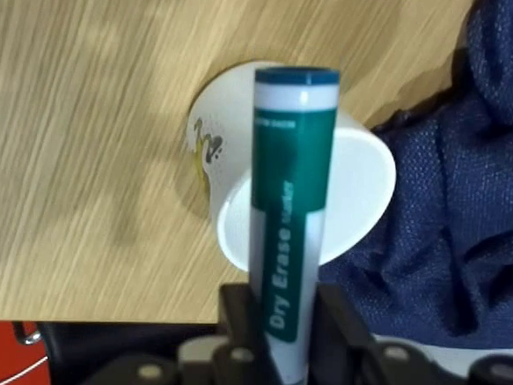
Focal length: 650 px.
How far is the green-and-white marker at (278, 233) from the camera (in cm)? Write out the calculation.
Real span ≈ 1.6 cm
Opposite edges: (251, 231), (323, 237)
Apparent span = √((323 − 251)² + (237 − 231)²) = 72 px
Depth = focal length × real span ÷ apparent span = 650 × 1.6 ÷ 72 = 14.4 cm
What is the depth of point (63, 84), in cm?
32.8
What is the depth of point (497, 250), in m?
0.412
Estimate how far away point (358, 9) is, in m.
0.342
